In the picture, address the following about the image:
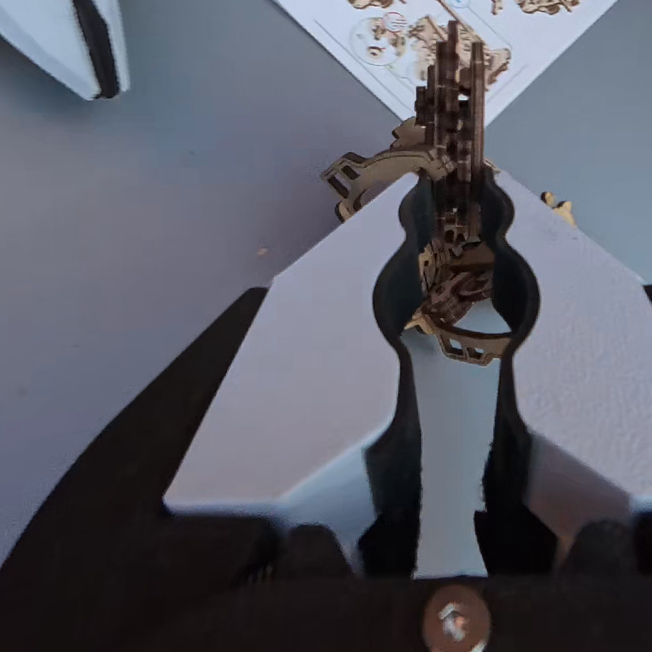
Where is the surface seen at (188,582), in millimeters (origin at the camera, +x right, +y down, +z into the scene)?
(-12, 24, 67)

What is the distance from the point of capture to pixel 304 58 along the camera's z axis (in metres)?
0.227

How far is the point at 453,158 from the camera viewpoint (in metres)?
0.132

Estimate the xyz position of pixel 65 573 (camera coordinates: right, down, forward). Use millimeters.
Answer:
(-24, 23, 71)

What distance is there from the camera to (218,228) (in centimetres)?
22.2

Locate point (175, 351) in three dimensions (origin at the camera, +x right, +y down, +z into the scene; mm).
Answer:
(-48, 5, 218)

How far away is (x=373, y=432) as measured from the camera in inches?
2.96

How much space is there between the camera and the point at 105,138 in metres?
0.228

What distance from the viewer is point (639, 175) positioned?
0.211 metres

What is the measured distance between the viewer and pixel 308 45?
0.745 ft

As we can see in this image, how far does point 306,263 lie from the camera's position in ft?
0.341

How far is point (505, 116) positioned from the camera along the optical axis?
218 millimetres
